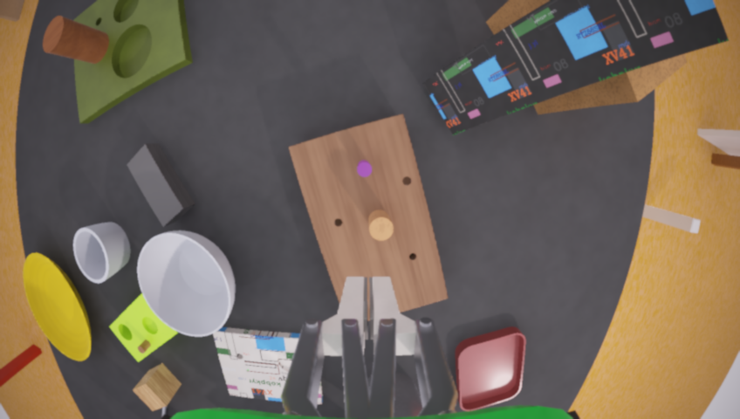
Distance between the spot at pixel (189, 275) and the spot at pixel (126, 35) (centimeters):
23
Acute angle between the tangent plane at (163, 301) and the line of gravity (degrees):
17
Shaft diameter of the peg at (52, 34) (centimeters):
3
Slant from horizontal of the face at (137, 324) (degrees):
0
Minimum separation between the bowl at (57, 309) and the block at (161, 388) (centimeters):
7
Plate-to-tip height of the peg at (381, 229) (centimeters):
2
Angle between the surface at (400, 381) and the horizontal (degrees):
83
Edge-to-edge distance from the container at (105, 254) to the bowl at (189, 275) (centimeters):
4
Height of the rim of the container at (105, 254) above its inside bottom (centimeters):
3
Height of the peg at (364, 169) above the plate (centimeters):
4
